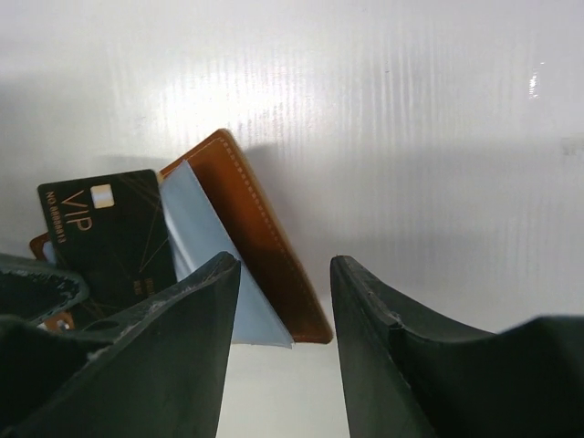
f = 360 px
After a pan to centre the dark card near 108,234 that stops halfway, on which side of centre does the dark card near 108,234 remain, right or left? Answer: left
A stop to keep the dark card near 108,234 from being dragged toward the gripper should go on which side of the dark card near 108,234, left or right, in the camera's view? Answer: right
